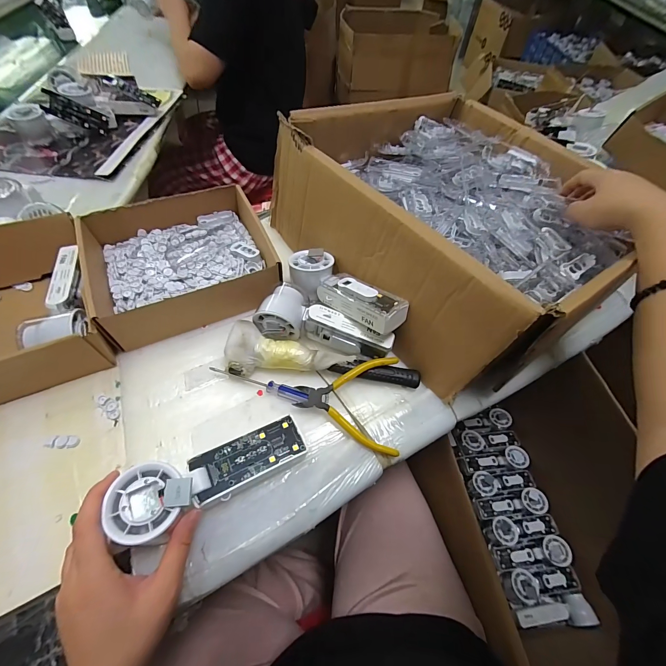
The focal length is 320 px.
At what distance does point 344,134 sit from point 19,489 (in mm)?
569

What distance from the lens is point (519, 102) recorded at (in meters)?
1.43

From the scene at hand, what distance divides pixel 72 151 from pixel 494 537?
1.26m

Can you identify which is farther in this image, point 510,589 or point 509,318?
point 510,589

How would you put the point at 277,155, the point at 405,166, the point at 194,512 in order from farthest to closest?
1. the point at 405,166
2. the point at 277,155
3. the point at 194,512

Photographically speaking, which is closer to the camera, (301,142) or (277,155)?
(301,142)

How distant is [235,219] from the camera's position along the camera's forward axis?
0.49 m

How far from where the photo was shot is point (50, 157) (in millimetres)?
623

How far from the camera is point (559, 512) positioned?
0.77 m

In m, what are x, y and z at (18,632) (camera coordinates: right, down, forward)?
(-0.246, 0.235, 0.250)

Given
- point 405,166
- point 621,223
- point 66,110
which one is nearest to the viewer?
point 621,223

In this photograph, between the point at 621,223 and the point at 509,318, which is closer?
the point at 509,318

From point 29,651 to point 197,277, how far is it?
375 millimetres

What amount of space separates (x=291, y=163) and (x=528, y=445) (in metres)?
0.90

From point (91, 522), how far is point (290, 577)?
0.52 metres

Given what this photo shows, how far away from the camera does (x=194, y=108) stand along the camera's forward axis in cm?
212.7

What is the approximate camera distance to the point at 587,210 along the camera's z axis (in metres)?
0.35

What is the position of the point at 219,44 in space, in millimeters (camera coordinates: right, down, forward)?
(-353, -898, 995)

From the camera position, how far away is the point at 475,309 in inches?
11.62

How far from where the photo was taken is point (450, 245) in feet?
1.00

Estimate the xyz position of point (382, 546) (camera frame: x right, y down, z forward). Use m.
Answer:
(0.074, 0.319, 0.479)

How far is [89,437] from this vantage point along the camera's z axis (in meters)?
0.33

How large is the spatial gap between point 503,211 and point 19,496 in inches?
25.27
